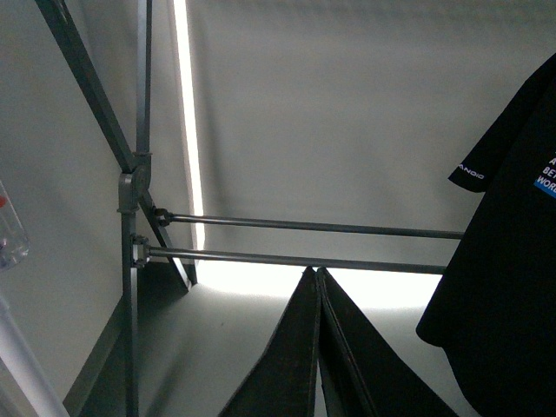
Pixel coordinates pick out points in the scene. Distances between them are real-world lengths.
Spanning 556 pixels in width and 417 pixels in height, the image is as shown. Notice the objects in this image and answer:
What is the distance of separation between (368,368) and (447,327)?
82.1cm

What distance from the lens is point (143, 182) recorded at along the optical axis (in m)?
0.947

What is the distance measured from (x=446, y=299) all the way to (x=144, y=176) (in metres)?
0.813

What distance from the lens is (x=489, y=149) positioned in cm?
73.0

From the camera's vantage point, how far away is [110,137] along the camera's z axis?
0.759 metres

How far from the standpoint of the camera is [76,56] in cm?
60.0

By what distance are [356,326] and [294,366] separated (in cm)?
1.8

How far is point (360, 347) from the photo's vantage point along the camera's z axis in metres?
0.069

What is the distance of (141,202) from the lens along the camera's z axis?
1.020m

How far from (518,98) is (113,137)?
849 millimetres

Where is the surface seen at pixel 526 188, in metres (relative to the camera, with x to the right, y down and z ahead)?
(0.453, -0.045, 0.623)

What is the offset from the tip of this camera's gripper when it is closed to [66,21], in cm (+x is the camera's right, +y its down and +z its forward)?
(-35.3, -33.1, 45.7)

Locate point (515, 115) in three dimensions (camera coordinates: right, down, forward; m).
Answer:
(0.477, -0.197, 0.687)

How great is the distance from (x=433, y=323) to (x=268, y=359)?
835 mm

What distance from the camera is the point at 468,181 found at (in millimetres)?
772

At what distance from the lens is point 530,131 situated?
635mm

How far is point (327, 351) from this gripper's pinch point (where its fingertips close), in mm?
25

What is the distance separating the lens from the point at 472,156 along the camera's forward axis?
0.769 meters

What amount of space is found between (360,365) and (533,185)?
0.706 meters

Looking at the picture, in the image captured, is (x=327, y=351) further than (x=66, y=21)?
No

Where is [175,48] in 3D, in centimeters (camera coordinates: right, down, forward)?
(-32.7, -53.3, 111.1)
